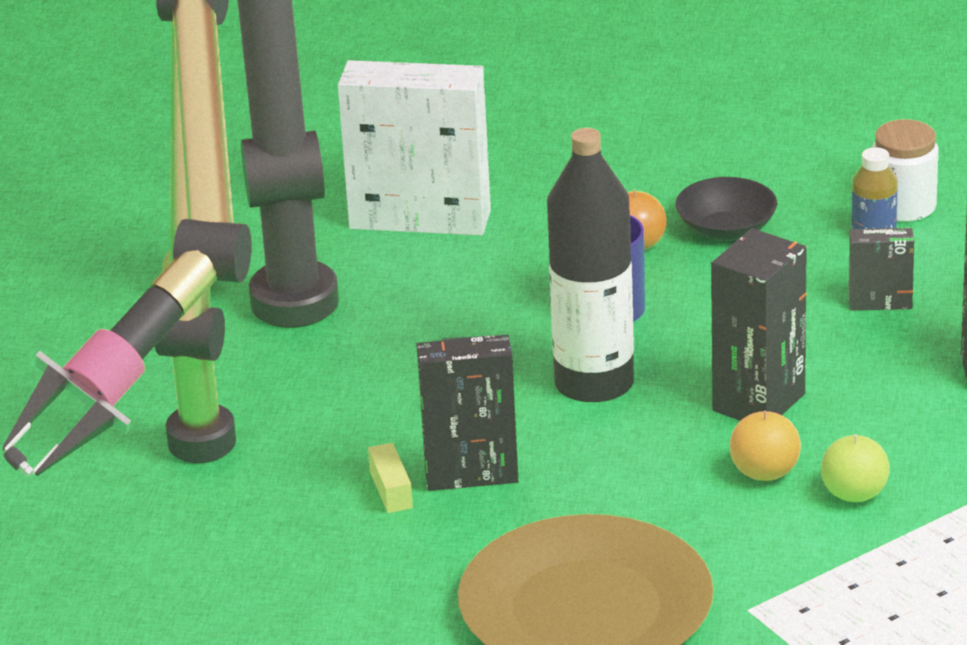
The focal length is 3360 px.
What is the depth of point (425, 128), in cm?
387.8
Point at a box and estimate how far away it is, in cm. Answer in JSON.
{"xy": [881, 269], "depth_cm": 374.5}
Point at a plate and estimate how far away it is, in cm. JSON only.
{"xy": [585, 584], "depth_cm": 337.7}
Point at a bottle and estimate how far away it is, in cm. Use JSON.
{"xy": [590, 276], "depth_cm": 356.1}
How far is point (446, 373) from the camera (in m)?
3.448
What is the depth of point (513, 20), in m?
4.388
